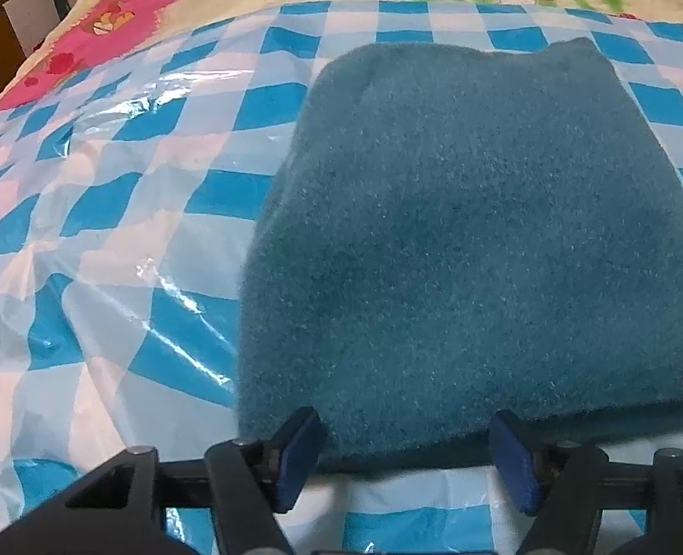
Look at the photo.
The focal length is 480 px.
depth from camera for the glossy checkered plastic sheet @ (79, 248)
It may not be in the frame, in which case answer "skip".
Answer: 266 millimetres.
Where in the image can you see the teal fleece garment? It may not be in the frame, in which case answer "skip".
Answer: (465, 248)
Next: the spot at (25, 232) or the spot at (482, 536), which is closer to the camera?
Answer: The spot at (482, 536).
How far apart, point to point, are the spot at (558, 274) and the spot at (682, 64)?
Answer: 377 millimetres.
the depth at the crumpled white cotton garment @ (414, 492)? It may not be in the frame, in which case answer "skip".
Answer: skip
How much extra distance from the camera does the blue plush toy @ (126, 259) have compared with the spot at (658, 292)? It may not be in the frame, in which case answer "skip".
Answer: skip
